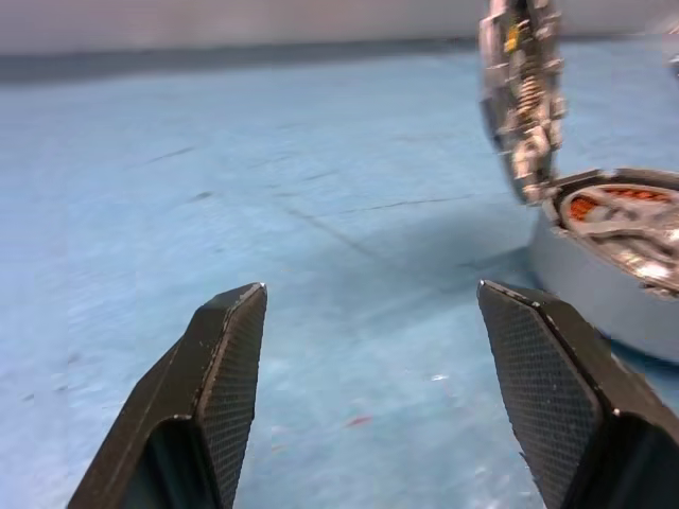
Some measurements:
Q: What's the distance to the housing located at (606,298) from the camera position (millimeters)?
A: approximately 134 millimeters
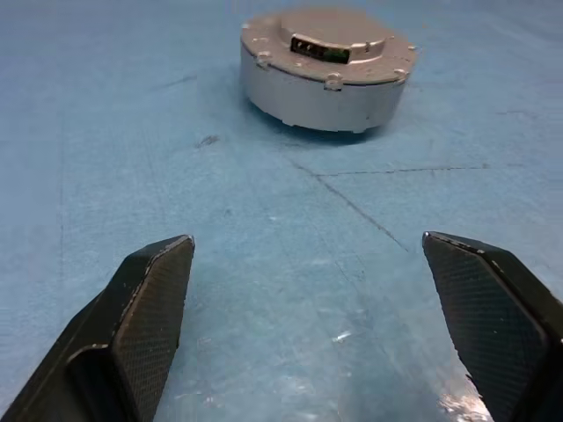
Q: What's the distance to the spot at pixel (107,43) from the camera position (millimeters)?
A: approximately 235 millimeters
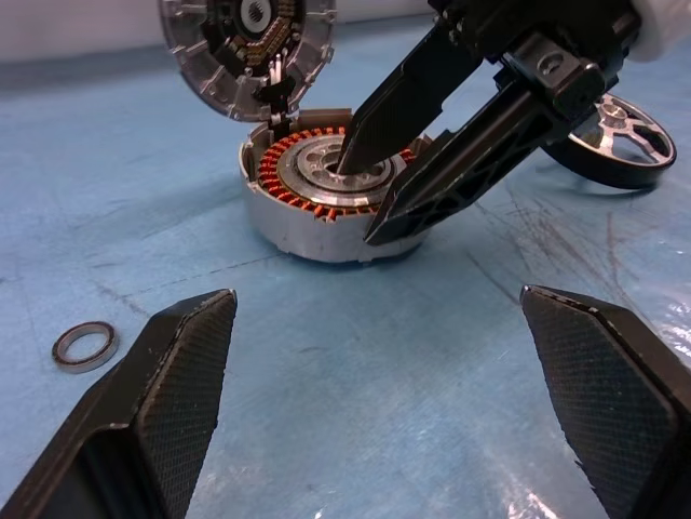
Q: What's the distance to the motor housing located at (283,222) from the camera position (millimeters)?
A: approximately 173 millimeters
